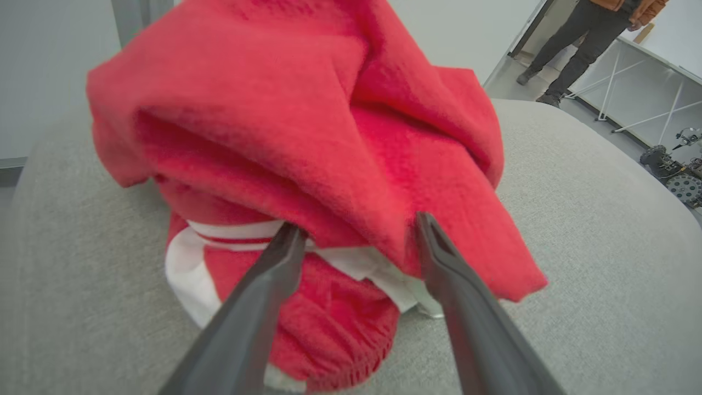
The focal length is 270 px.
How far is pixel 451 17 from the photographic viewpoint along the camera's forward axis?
26.15 inches

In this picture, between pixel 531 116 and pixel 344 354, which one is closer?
pixel 344 354

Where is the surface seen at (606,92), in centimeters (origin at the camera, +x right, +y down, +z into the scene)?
(243.0, -98.2, 246.6)

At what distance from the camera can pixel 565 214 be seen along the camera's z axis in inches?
11.55

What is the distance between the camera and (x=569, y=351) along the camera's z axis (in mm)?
175

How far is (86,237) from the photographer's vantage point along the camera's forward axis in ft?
0.471

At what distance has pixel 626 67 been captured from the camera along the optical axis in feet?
7.619

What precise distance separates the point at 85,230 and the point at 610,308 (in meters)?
0.382

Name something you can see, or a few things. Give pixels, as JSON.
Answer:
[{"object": "clothing", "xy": [306, 136]}]

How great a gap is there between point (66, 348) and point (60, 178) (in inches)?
4.50

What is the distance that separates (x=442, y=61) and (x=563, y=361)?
77.5 centimetres

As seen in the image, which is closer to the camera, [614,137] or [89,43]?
[89,43]

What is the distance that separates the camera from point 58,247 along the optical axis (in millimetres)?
140

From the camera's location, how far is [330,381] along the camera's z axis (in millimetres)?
102

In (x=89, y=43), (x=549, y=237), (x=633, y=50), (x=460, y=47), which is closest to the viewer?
(x=549, y=237)

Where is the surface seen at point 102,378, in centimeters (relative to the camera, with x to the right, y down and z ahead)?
(-10.6, 7.8, 10.8)

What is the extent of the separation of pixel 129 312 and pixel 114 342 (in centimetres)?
1.3

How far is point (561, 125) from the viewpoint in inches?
21.41
